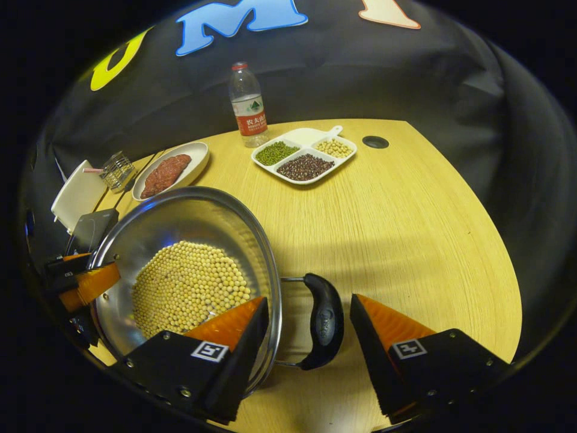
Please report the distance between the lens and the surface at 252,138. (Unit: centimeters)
38.1 centimeters
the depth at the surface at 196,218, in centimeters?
22.5 centimeters
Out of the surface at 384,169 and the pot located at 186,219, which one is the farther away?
the surface at 384,169
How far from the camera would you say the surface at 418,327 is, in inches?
2.9 inches
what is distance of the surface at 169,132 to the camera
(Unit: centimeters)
47.2 centimeters
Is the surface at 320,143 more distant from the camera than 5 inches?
yes
